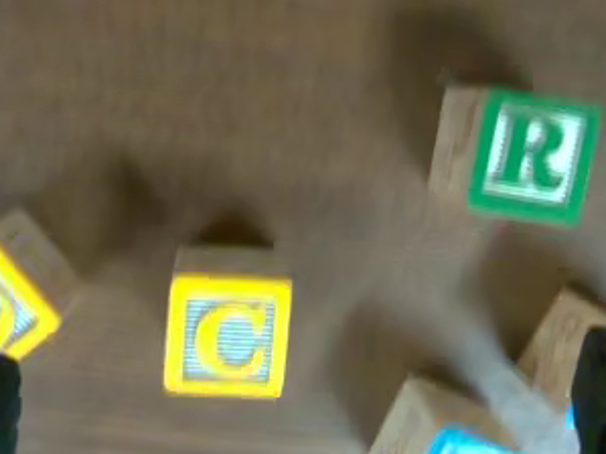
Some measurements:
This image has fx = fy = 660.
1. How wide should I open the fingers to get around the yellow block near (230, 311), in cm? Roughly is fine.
approximately 3 cm
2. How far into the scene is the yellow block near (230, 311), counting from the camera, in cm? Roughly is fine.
approximately 16 cm
